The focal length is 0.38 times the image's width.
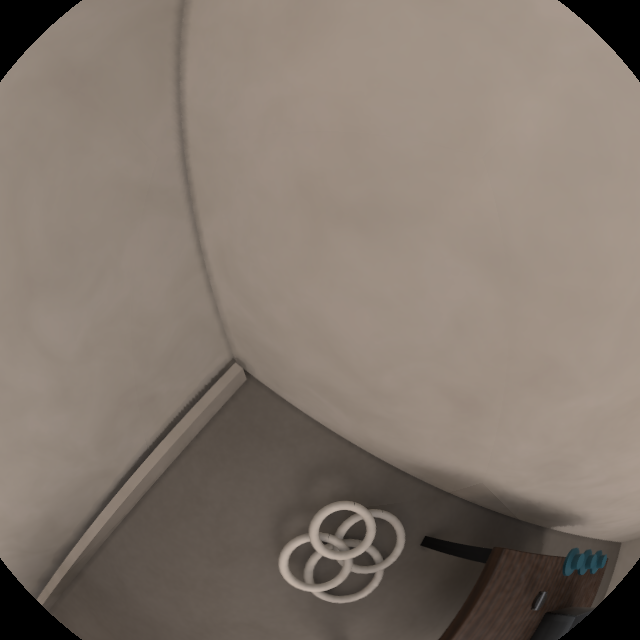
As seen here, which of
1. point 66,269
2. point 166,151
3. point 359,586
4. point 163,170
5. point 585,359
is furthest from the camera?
point 359,586

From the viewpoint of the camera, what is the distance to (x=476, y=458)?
2.541 feet

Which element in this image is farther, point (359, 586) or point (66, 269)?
point (359, 586)

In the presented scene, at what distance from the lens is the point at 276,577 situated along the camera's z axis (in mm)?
825

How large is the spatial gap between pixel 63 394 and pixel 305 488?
1.383m

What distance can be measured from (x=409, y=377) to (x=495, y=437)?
1.414 feet

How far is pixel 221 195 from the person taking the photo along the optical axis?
634mm

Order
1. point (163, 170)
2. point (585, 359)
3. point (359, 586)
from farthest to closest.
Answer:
point (359, 586), point (163, 170), point (585, 359)

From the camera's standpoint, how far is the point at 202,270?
0.987m

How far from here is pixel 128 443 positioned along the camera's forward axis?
93.9cm

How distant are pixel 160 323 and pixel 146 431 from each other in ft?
2.450

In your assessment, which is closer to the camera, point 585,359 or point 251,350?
point 585,359

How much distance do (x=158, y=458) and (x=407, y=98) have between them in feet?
5.928

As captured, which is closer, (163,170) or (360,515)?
(163,170)

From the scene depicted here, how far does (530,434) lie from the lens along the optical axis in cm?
51.4

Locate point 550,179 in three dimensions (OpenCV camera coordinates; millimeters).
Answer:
(350, -213, 197)

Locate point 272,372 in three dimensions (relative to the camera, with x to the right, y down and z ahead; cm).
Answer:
(-27.8, 30.7, 136.7)

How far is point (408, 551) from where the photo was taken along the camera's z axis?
38.32 inches

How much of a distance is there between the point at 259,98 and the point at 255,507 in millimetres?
1819

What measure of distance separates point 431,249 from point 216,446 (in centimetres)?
159.6

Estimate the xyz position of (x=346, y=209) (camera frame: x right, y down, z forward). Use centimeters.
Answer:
(5.5, -22.9, 46.1)

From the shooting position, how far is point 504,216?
288mm

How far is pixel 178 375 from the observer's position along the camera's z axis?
1165mm
